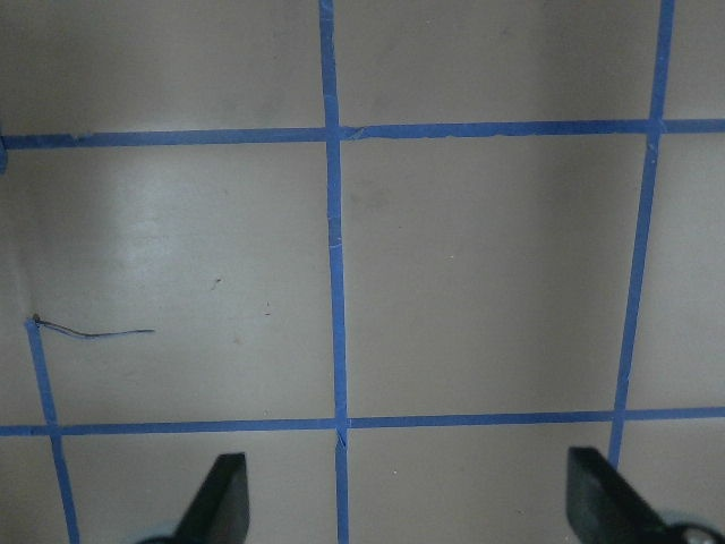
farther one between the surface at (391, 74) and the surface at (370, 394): the surface at (370, 394)
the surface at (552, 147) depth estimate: 39.4 centimeters
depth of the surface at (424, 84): 38.0 centimeters
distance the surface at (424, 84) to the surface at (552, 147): 10.7 centimeters
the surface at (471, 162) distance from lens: 39.6 centimeters
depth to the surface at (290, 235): 40.9 centimeters
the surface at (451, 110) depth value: 38.5 centimeters
